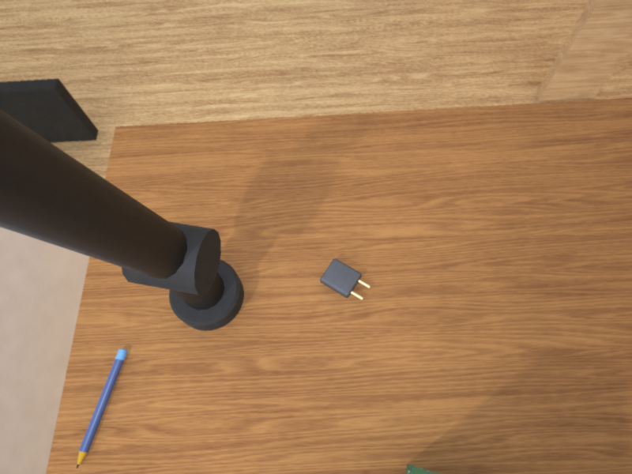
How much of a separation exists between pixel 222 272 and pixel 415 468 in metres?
0.317

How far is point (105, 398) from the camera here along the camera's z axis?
0.522 m

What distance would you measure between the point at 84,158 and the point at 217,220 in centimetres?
113.1

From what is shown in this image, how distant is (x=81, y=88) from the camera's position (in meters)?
1.648

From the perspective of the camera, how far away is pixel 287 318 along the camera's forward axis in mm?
565

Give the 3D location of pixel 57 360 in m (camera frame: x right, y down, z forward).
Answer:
(-0.617, 0.295, 1.020)

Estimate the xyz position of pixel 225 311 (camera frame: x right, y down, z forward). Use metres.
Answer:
(-0.113, 0.094, 0.536)

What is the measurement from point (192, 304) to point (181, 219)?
16.8cm

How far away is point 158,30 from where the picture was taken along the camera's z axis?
1.769 m

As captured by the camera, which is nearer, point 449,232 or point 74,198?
point 74,198

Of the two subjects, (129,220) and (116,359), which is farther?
(116,359)

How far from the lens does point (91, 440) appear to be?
50.5 cm

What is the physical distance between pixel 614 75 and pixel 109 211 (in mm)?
1879

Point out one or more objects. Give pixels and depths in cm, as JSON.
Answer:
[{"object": "charger", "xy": [342, 279], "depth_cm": 57.0}, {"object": "pen", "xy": [101, 405], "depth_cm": 51.8}]

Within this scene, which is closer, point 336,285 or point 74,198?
point 74,198

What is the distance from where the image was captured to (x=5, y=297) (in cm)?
86.7

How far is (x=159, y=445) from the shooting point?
506 millimetres

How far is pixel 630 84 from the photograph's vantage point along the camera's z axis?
1.552 m
